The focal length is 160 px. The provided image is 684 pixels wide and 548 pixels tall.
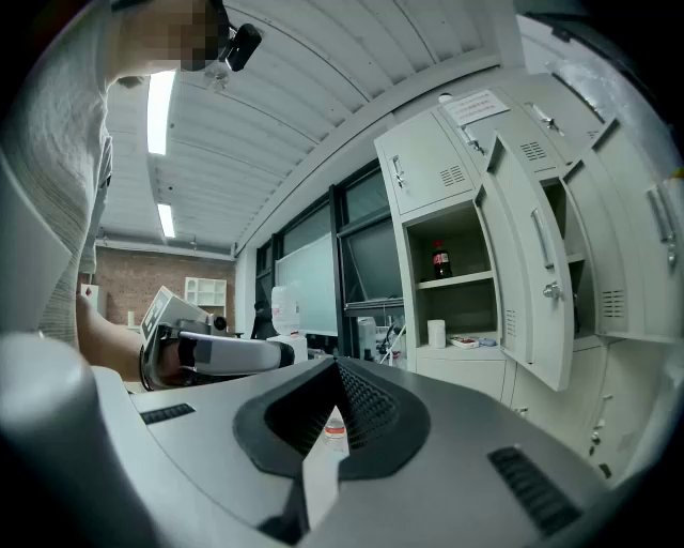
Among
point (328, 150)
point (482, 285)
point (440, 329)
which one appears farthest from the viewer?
point (328, 150)

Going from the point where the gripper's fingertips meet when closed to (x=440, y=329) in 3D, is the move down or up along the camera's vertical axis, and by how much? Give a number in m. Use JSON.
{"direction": "down", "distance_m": 0.108}

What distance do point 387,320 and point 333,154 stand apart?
5.858 ft

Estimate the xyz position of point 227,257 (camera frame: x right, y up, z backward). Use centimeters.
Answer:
(-291.4, 46.1, -363.5)

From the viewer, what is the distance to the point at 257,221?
9.077 feet

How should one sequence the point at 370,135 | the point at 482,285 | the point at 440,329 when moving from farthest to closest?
the point at 370,135, the point at 482,285, the point at 440,329

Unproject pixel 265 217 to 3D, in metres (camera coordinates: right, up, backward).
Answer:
(-1.280, 0.977, -2.518)

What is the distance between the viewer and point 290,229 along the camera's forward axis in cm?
267.9

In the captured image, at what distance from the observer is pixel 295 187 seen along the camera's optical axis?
1976 millimetres

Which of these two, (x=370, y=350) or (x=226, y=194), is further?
(x=226, y=194)

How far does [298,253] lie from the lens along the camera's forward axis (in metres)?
2.357

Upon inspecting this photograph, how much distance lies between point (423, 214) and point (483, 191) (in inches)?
7.71

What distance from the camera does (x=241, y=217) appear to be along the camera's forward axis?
2.841 m

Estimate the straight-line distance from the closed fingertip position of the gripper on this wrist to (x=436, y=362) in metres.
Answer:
0.440

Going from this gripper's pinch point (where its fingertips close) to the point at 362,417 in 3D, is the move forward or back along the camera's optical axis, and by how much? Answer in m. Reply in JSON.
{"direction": "back", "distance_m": 0.032}

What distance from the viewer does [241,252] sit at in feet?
11.901

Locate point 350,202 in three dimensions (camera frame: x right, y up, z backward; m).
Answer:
(0.105, 0.859, -1.818)

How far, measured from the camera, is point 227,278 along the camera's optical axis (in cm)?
364.9

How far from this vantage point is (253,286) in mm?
3364

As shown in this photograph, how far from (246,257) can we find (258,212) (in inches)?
43.54

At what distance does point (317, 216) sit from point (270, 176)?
903 millimetres

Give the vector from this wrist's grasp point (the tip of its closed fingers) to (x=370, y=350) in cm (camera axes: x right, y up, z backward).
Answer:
(28.2, -65.3, -132.3)

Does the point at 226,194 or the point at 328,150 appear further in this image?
the point at 226,194

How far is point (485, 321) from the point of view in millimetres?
583

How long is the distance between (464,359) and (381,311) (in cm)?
101.5

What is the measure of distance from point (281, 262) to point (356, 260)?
163.0cm

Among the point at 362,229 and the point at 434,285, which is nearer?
the point at 434,285
